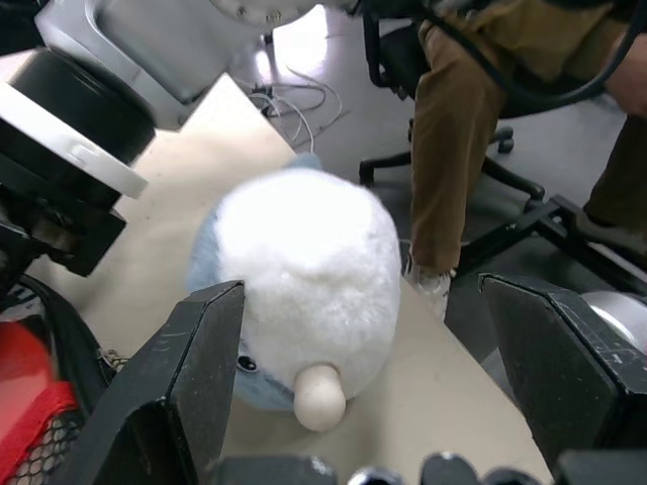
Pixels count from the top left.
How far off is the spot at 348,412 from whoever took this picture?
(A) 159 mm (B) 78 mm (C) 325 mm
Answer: (A)
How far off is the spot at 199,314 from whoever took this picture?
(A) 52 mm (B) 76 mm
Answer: (B)
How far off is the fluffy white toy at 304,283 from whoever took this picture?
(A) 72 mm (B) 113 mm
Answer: (B)
